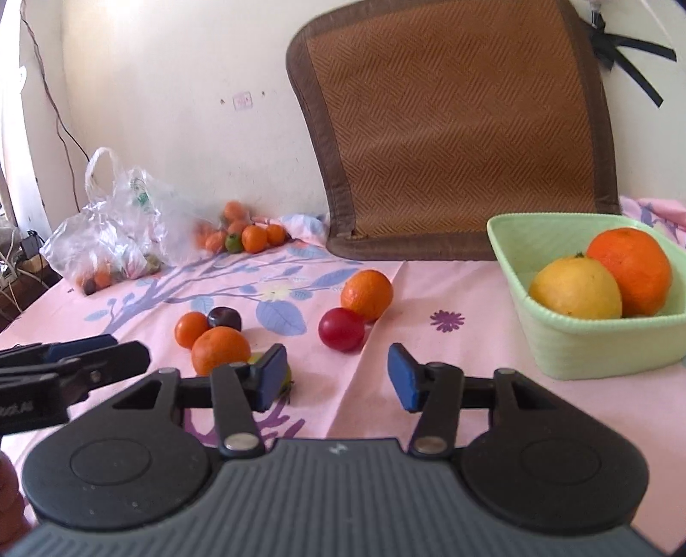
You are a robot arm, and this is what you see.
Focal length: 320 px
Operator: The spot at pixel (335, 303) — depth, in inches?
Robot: about 10.5 in
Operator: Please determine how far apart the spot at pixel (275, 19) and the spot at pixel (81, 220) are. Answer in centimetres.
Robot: about 45.2 cm
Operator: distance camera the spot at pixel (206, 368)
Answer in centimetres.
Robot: about 18.4 cm
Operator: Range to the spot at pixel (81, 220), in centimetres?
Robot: about 42.3 cm
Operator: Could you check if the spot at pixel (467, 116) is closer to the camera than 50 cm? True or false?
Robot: true
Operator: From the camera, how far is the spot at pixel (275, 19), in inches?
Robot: about 12.9 in
